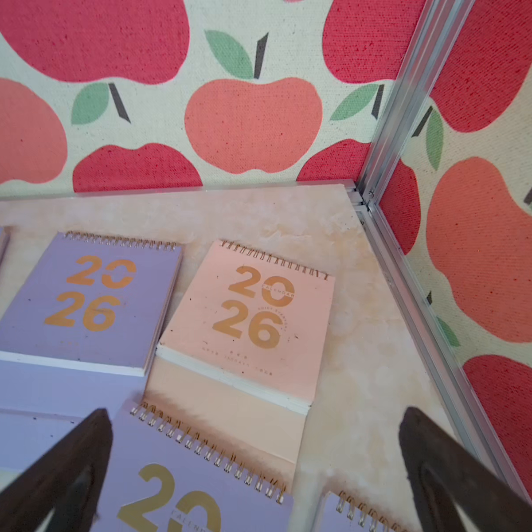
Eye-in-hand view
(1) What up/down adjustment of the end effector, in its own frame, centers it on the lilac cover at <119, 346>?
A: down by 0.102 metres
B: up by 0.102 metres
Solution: A
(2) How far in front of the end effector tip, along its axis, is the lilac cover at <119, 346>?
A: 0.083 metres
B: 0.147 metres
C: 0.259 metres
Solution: B
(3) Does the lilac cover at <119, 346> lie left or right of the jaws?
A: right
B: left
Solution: B
